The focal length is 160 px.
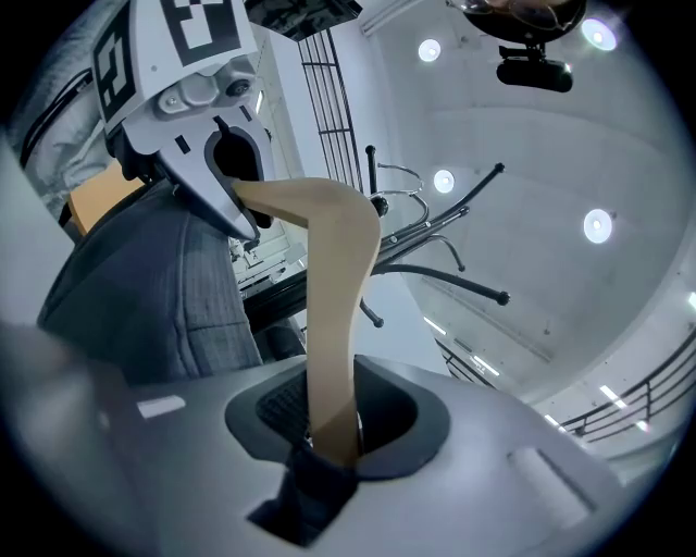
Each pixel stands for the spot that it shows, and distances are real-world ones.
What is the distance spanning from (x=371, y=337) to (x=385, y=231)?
4239mm

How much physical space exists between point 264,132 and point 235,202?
8.1cm

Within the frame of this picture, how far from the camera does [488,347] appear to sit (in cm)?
432.2

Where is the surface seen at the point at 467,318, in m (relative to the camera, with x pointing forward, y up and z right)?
(4.876, -1.498, 4.175)

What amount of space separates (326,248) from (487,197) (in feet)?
16.376

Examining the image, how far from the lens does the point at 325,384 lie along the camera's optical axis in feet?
0.267

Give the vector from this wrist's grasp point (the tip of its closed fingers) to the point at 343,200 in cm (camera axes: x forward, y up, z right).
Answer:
(0.5, 10.6, 0.4)

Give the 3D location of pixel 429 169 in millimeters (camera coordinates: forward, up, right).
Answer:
(3796, 2927, 2262)

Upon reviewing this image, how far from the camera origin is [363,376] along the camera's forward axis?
0.082 metres

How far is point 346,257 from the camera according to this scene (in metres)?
0.102

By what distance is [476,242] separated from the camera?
3947mm

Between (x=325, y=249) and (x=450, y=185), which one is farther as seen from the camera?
(x=450, y=185)

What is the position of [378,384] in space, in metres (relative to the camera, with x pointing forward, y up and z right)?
(0.074, -0.056, 0.016)

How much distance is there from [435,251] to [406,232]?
5630 mm

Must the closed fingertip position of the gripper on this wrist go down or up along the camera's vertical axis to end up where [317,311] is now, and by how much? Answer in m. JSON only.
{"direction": "up", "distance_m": 0.032}

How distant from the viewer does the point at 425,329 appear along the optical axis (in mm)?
2613

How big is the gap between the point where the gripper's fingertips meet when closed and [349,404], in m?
0.035

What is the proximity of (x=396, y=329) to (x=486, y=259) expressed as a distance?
3689 mm

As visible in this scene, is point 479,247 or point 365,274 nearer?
point 365,274

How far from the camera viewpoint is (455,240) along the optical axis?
14.842 ft

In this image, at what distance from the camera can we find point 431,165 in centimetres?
370.4

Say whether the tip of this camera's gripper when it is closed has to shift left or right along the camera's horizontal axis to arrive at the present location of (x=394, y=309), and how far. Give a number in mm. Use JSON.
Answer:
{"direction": "right", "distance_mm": 870}

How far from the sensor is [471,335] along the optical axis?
487.6 centimetres

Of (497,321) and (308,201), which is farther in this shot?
(497,321)

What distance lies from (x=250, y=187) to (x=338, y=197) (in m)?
0.073
